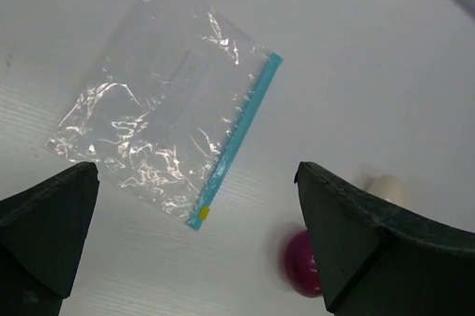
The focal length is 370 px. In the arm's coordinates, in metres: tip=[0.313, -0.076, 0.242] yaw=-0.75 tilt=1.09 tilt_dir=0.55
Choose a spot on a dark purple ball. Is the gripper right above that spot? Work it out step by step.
Dark purple ball: at (297, 260)
Going straight down, the gripper lands at: (100, 175)
Error right in the picture ≈ 0.210 m
Error up in the picture ≈ -0.095 m
Picture right, in the arm's axes = (cos(yaw), sin(yaw)) = (cos(-0.75), sin(-0.75)) = (0.732, -0.682)
Picture up, in the arm's axes = (-sin(yaw), cos(yaw)) = (0.682, 0.732)
Move = error right × picture right + error up × picture up = 0.210 × (0.732, -0.682) + (-0.095) × (0.682, 0.732) = (0.089, -0.213) m
Goal = tip + move = (0.313, -0.076) + (0.089, -0.213) = (0.402, -0.289) m
Length of the move = √(0.089² + (-0.213)²) = 0.231 m
Lined up (within 0.02 m)? 0.231 ≥ 0.02, so no
